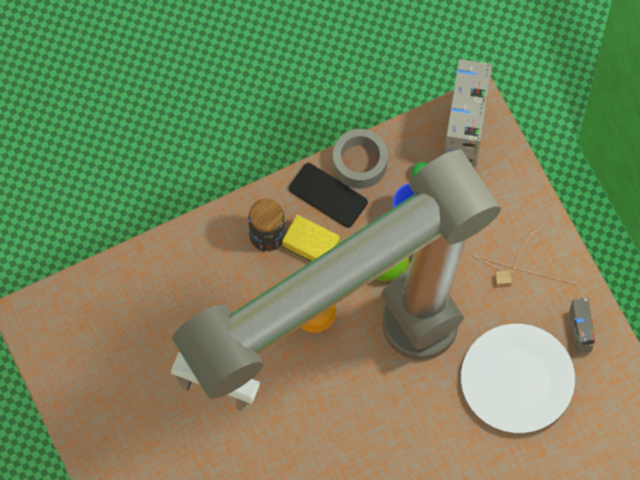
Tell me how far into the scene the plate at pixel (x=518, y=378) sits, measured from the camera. approximately 5.39 m
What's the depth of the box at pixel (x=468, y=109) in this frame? approximately 5.36 m
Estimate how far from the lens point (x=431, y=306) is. approximately 5.21 m
